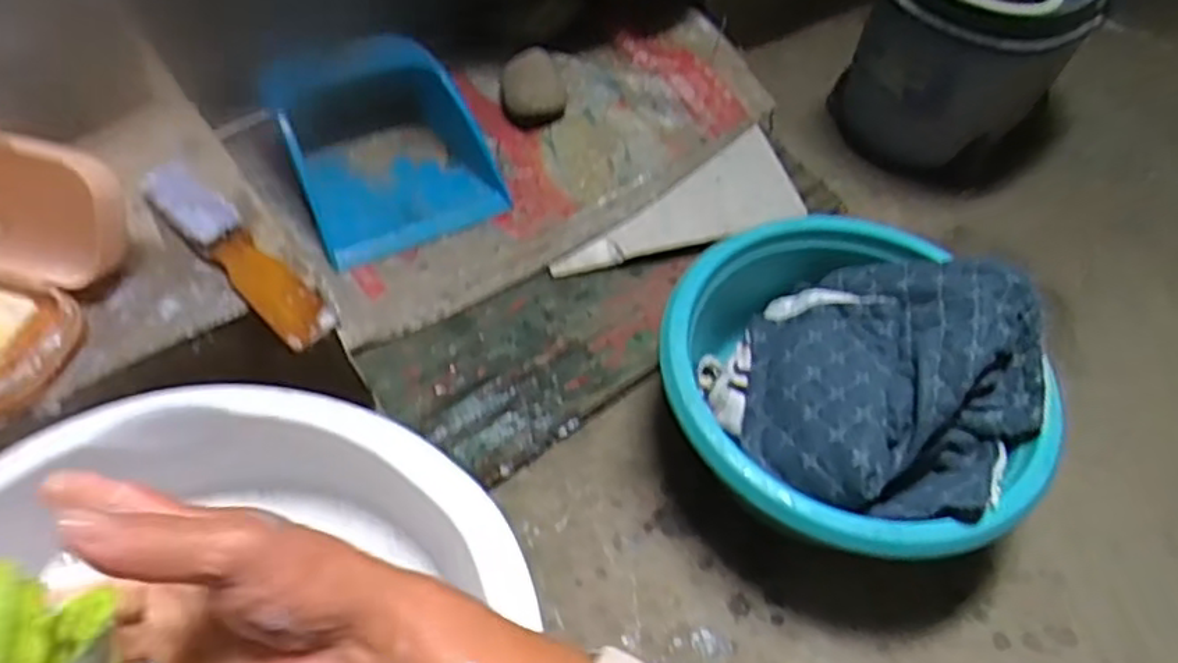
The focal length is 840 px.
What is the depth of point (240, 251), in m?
0.587
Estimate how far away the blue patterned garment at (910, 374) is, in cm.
85.7
